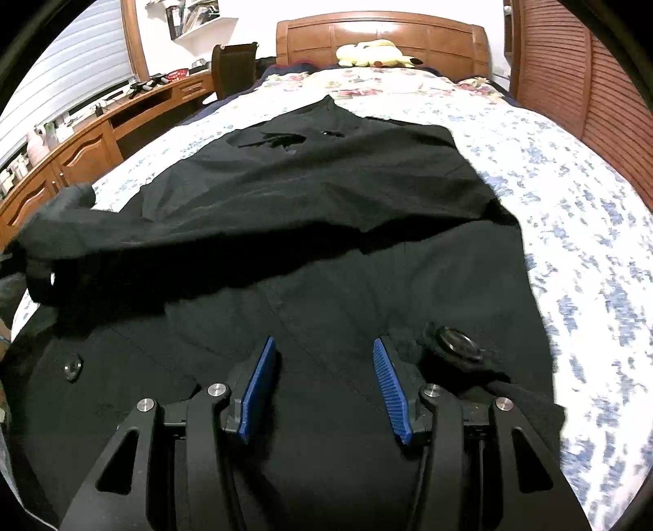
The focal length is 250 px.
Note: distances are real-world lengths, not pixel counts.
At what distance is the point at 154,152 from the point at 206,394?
26.30 inches

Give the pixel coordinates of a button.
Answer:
(457, 341)

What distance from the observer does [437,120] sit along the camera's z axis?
0.38m

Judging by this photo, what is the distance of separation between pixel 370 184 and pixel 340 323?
112 mm

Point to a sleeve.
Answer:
(61,241)

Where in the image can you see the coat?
[310, 213]

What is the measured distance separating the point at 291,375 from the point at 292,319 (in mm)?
34

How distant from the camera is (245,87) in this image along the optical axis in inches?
42.08

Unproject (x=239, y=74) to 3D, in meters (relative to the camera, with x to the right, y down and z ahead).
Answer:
(-0.454, -1.112, 0.972)

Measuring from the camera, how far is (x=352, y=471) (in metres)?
0.09

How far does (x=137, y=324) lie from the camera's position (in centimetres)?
14.0

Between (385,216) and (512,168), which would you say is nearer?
(385,216)

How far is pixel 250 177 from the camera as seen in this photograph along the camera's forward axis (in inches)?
8.40

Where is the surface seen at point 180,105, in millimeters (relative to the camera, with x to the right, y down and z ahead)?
(-904, -1102, 1115)

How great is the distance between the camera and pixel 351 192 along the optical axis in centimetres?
18.2

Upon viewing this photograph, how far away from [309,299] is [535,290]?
0.16 m

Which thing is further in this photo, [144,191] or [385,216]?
[144,191]

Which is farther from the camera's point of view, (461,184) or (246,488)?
(461,184)

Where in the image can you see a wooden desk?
(94, 139)

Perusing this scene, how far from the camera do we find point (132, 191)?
30.8cm

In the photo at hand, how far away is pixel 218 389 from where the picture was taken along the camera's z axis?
0.08 m
